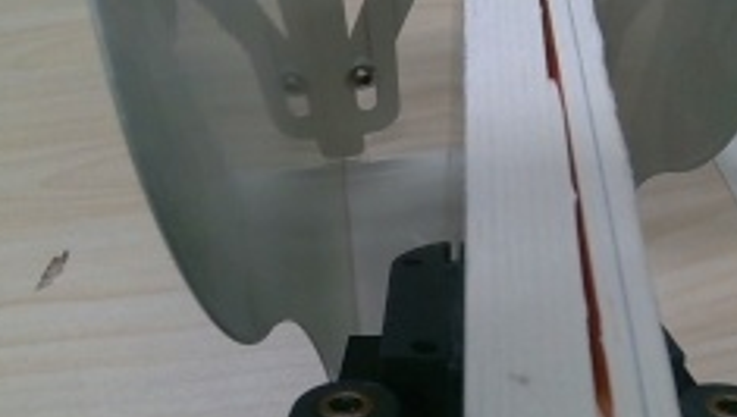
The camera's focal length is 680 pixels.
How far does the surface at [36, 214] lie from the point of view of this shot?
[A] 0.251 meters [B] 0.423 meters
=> A
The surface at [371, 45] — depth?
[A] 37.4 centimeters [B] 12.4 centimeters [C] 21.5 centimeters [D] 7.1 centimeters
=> C
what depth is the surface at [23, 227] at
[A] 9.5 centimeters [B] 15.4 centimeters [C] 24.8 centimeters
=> C
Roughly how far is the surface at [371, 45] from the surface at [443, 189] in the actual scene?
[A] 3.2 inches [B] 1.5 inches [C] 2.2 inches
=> C
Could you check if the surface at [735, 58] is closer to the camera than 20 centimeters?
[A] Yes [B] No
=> A
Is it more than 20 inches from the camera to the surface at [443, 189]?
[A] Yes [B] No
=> B
